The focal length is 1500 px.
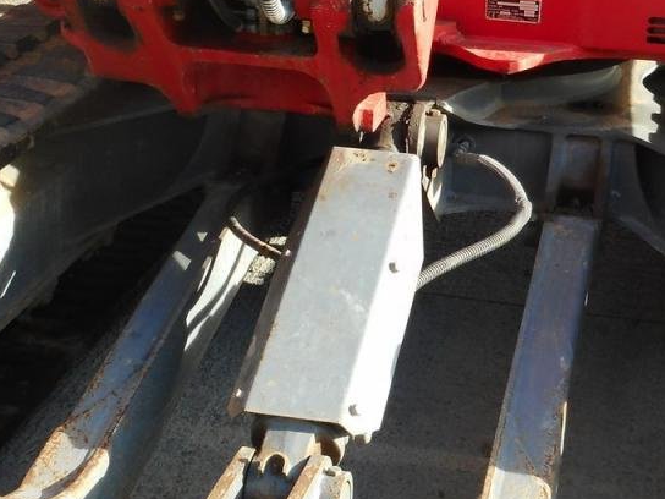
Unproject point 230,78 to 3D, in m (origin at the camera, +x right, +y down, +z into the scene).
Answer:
(-0.24, -0.41, 3.59)

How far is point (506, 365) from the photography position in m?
4.52

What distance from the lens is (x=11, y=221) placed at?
3.73 m

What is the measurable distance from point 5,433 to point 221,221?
81 cm

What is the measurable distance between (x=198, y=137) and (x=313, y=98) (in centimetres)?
99

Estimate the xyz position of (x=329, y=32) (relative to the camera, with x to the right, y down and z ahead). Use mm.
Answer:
(-6, -465, 3204)

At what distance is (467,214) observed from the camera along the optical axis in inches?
216

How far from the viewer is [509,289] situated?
4.98m

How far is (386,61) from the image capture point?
132 inches

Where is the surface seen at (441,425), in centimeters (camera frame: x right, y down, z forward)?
(31, 49, 421)

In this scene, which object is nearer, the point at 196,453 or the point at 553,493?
the point at 553,493

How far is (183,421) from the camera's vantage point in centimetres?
421

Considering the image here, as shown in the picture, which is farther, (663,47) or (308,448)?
(663,47)

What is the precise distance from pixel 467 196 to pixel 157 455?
1090 mm

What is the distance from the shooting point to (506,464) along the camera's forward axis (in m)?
3.25

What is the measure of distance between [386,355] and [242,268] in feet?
3.78

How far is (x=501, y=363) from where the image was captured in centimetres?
454

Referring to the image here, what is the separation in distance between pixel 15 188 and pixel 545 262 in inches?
53.8

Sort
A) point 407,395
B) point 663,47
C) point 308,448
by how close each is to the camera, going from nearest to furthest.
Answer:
point 308,448 → point 663,47 → point 407,395

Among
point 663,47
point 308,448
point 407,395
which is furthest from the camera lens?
point 407,395

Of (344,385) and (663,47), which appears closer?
(344,385)

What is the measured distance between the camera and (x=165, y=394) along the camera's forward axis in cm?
369

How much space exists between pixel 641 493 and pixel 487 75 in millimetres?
1171
